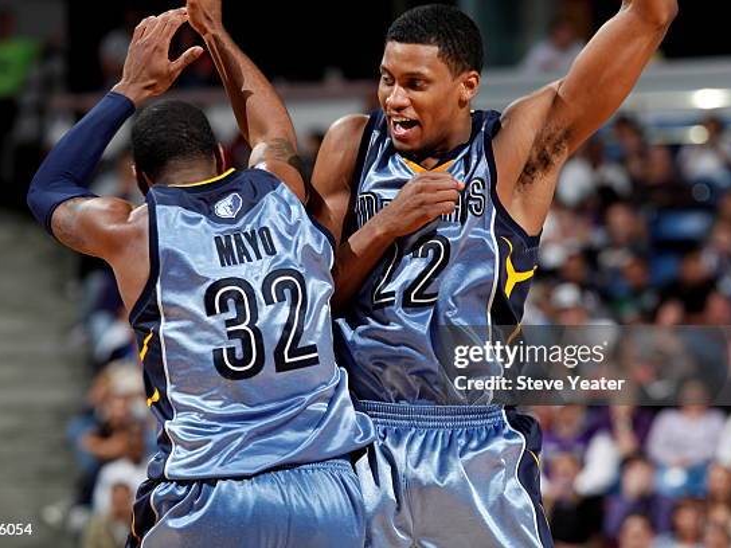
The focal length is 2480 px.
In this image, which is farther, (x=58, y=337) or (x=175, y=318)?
(x=58, y=337)

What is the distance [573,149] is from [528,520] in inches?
47.3

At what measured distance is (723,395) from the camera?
1477cm

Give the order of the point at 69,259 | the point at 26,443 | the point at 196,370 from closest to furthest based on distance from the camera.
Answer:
the point at 196,370
the point at 26,443
the point at 69,259

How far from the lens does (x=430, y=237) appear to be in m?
7.55

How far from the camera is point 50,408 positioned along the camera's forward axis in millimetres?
20856

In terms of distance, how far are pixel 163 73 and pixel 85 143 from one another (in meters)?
0.44

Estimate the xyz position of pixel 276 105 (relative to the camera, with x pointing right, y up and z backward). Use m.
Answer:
(-0.29, 0.54, -7.96)

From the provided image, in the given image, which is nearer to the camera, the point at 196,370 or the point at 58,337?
the point at 196,370

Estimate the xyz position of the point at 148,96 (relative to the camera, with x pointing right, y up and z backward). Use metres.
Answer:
(-0.68, 0.56, -7.77)

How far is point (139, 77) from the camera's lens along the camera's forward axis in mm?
7730

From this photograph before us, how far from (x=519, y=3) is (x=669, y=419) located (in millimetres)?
9525

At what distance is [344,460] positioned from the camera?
714cm

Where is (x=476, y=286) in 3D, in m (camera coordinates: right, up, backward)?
(0.33, -0.04, -7.49)

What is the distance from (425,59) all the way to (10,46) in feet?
59.3

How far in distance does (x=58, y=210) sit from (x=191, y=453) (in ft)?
2.92

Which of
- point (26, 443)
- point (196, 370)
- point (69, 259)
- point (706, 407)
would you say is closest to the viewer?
point (196, 370)

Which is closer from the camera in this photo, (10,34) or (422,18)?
(422,18)

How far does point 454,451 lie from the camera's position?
24.4 ft

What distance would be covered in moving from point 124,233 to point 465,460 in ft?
4.16

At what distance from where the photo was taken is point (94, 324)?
2076cm

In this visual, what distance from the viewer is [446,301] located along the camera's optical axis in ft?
24.5

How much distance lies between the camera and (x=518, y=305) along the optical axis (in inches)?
303
